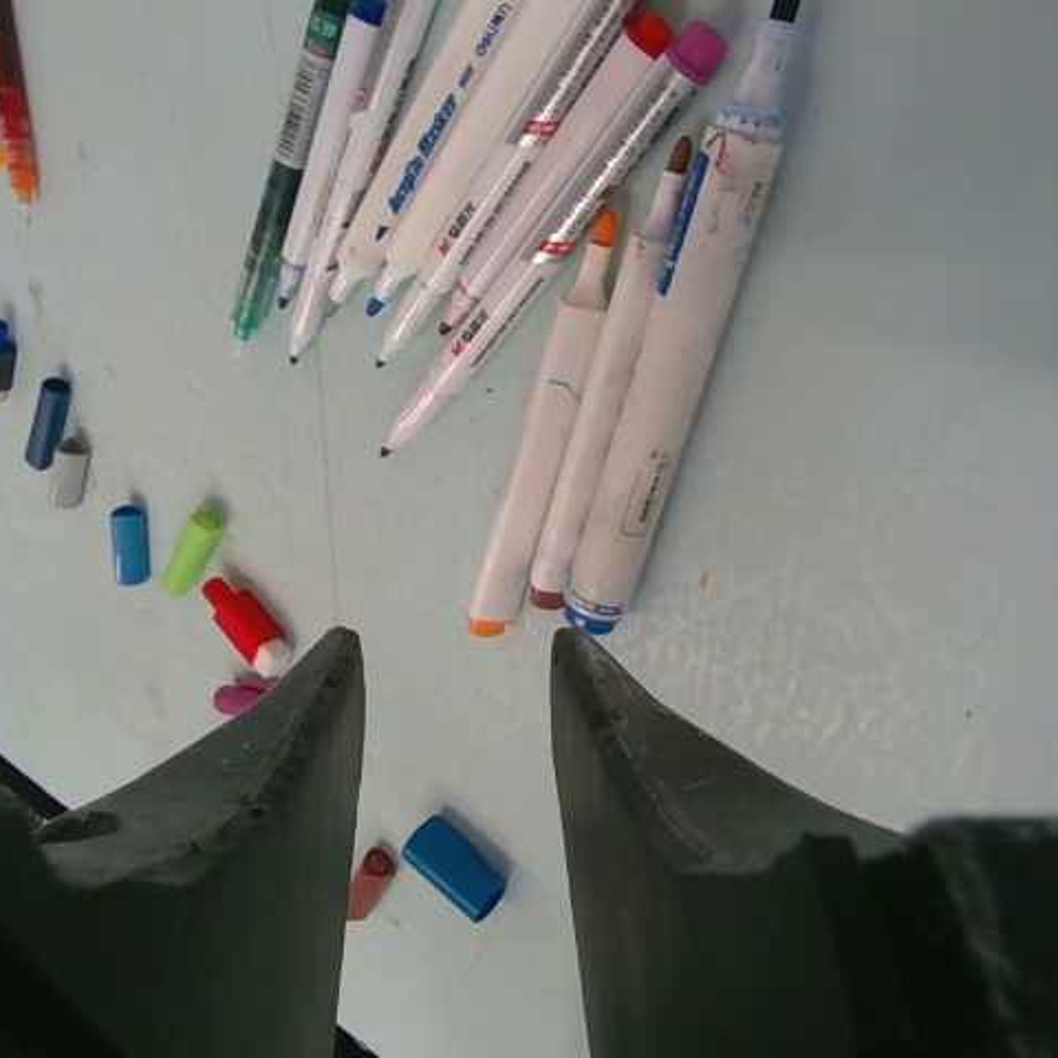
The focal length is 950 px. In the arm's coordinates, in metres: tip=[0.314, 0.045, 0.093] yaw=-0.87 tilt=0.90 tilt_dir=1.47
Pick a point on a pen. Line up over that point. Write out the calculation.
Pen: pixel (741, 148)
Going straight down, the gripper lands at: (713, 525)
Gap right in the picture ~ 0.008 m
Gap up in the picture ~ 0.077 m
Picture right, in the arm's axes = (cos(yaw), sin(yaw)) = (cos(-0.87), sin(-0.87)) = (0.645, -0.764)
Picture up, in the arm's axes = (-sin(yaw), cos(yaw)) = (0.764, 0.645)
Move = gap right * picture right + gap up * picture up = 0.008 * (0.645, -0.764) + 0.077 * (0.764, 0.645) = (0.064, 0.044) m
New position = tip + move = (0.314, 0.045) + (0.064, 0.044) = (0.378, 0.089) m
Length of the move = sqrt(0.064**2 + 0.044**2) = 0.078 m
Already lined up (within 0.02 m)? 0.078 >= 0.02, so no
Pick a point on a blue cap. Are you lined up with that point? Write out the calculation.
Blue cap: pixel (441, 854)
Going straight down, the gripper lands at: (713, 525)
Gap right in the picture ~ -0.078 m
Gap up in the picture ~ -0.116 m
Picture right, in the arm's axes = (cos(yaw), sin(yaw)) = (cos(-0.87), sin(-0.87)) = (0.645, -0.764)
Picture up, in the arm's axes = (-sin(yaw), cos(yaw)) = (0.764, 0.645)
Move = gap right * picture right + gap up * picture up = -0.078 * (0.645, -0.764) + (-0.116) * (0.764, 0.645) = (-0.139, -0.015) m
New position = tip + move = (0.314, 0.045) + (-0.139, -0.015) = (0.175, 0.030) m
Length of the move = sqrt((-0.139)**2 + (-0.015)**2) = 0.140 m
Lined up (within 0.02 m)? 0.140 >= 0.02, so no
